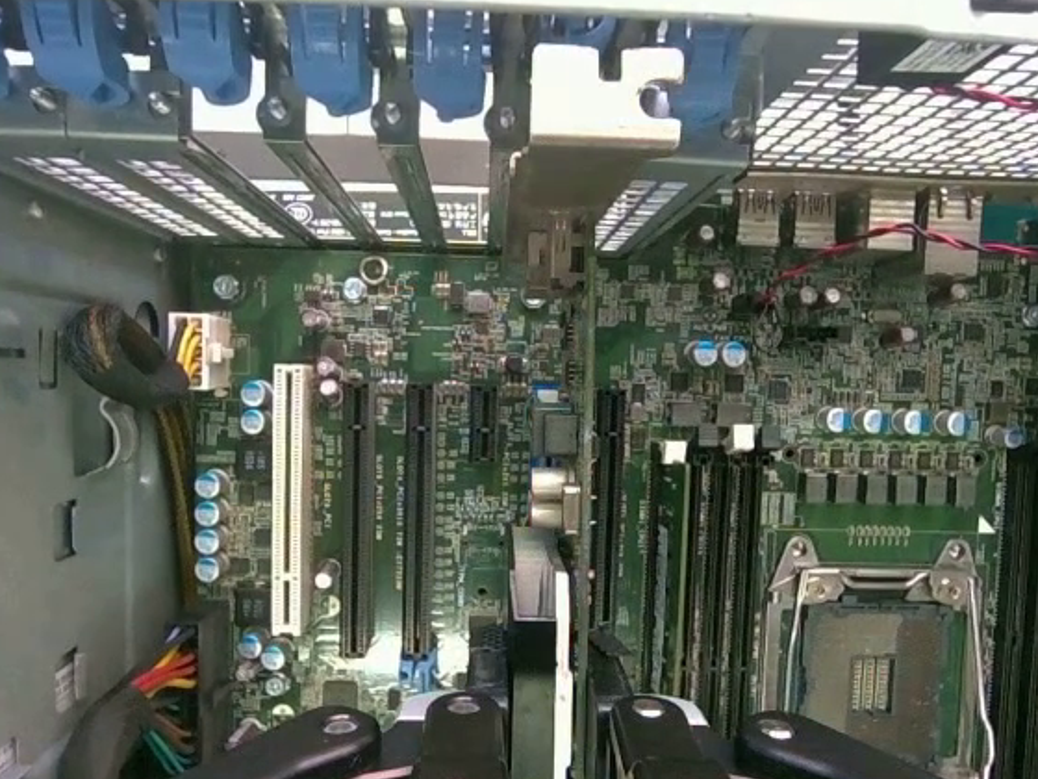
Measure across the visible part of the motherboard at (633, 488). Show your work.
Actual span ≈ 27.7 cm
Endpoints: (198, 451), (1014, 521)
Span in the image = √((1014 − 198)² + (521 − 451)²) = 819 px
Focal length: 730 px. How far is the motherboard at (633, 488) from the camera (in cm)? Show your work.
Depth = focal length × actual span ÷ span in the image = 730 × 27.7 ÷ 819 = 24.7 cm
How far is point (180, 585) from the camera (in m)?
0.243
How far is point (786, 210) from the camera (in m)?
0.229
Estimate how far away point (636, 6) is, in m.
0.089
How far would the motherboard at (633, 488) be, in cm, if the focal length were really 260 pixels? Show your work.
Depth = focal length × actual span ÷ span in the image = 260 × 27.7 ÷ 819 = 8.8 cm
